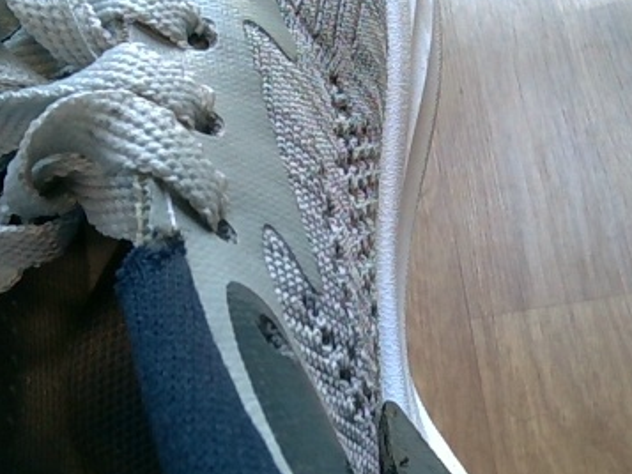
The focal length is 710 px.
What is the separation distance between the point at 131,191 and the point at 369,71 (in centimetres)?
6.9

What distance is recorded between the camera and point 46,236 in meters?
0.080

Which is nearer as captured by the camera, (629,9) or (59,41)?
(59,41)

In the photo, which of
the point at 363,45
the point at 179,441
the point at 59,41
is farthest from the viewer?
the point at 363,45

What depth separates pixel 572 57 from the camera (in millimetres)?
592

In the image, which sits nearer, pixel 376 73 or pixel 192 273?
pixel 192 273

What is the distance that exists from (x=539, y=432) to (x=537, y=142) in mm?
228

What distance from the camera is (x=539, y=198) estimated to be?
54.5cm

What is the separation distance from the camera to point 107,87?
2.96 inches

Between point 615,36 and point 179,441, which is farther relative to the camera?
point 615,36

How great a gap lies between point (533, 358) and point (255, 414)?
46.2cm

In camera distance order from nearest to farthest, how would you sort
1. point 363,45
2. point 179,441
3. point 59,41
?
point 179,441 < point 59,41 < point 363,45

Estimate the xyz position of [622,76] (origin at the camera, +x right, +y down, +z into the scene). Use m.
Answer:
(0.244, -0.127, 0.571)

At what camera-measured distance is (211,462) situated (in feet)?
0.206

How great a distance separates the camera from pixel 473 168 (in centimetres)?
57.3

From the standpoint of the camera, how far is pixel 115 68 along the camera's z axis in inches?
3.08

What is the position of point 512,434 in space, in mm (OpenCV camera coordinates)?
(136, 137, 485)

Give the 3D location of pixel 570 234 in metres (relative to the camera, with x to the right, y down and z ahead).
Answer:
(0.189, -0.002, 0.527)

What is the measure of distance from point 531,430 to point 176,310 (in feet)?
1.498

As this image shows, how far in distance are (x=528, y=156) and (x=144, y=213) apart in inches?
20.89

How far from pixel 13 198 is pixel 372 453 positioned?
5.0 centimetres

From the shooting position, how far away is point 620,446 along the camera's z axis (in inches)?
17.86

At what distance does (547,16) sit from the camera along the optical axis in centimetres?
61.6
